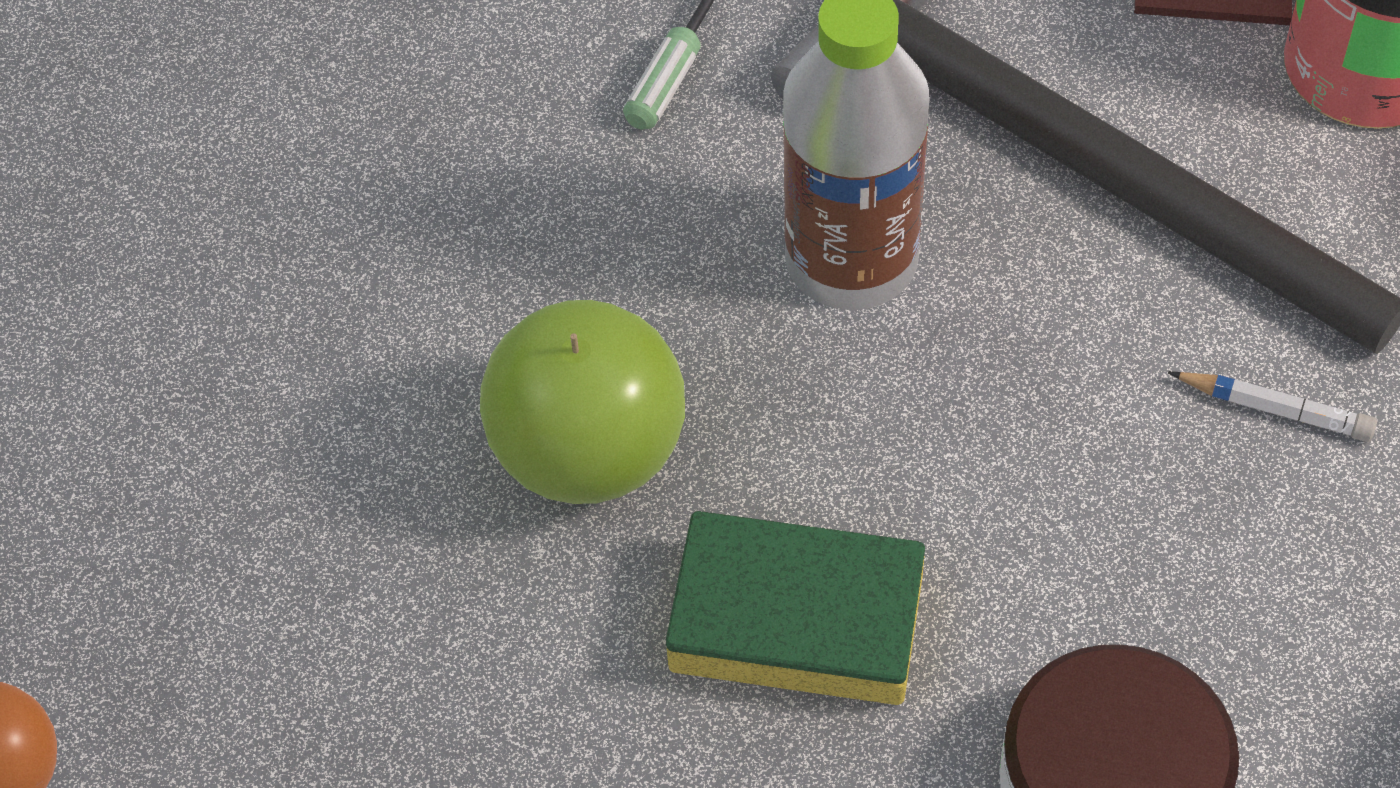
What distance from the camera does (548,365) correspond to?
0.972 meters

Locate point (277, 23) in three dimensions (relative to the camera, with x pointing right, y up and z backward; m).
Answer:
(-0.193, 0.170, -1.164)

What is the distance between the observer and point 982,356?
41.53 inches

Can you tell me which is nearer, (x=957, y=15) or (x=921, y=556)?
(x=921, y=556)

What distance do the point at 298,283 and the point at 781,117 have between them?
22.4cm

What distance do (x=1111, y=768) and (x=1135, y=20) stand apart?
384 millimetres

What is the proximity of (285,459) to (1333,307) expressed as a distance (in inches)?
17.05

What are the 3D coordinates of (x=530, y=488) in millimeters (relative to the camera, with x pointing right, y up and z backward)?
(-67, -37, -998)

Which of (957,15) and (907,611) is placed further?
(957,15)

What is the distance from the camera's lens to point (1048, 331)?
106.0 cm

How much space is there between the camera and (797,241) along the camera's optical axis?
3.439 feet

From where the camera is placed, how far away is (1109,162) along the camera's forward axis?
1.078 m

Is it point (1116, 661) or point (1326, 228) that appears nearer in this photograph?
point (1116, 661)

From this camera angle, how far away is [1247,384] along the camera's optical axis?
1032 millimetres

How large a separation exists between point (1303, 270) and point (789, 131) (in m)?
0.224

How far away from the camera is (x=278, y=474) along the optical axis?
1.036 metres

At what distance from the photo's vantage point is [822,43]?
956mm
